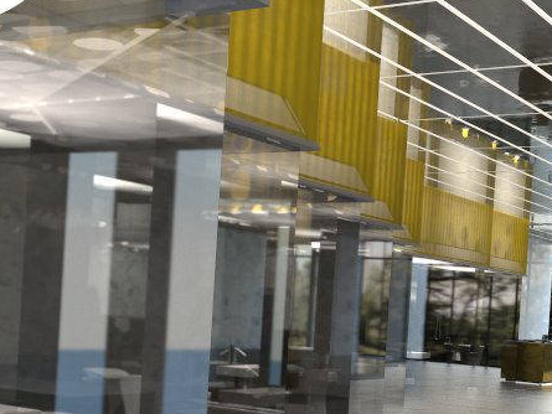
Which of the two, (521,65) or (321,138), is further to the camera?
(521,65)

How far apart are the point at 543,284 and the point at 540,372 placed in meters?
10.6

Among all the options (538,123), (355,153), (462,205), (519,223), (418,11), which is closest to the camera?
(418,11)

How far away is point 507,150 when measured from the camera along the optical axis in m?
24.2

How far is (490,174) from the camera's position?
2835 cm

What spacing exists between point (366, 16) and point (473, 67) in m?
3.14

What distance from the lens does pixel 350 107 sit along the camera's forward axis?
15.7 metres

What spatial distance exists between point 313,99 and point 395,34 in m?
3.77

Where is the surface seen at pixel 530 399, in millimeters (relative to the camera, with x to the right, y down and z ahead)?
(7193, 5595, 31457)

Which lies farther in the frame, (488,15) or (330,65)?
(330,65)

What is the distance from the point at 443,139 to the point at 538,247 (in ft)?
90.1

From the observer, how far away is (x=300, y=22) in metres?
11.0

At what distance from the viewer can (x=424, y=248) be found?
101 feet

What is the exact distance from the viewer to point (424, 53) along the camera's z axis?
15703mm

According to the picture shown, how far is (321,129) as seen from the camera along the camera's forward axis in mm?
14897

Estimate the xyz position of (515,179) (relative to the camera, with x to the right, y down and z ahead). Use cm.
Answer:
(608, -65, 2886)

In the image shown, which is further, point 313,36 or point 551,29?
point 551,29

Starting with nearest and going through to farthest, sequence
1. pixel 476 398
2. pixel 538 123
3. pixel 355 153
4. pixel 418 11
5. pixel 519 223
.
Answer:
pixel 418 11 → pixel 355 153 → pixel 538 123 → pixel 476 398 → pixel 519 223

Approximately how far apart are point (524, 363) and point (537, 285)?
31.4 feet

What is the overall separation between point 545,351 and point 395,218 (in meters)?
20.9

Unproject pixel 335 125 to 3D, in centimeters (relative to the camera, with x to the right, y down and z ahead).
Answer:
(80, -111, 1525)

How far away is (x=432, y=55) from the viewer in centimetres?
1576

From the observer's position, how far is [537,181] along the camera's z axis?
29.2 metres
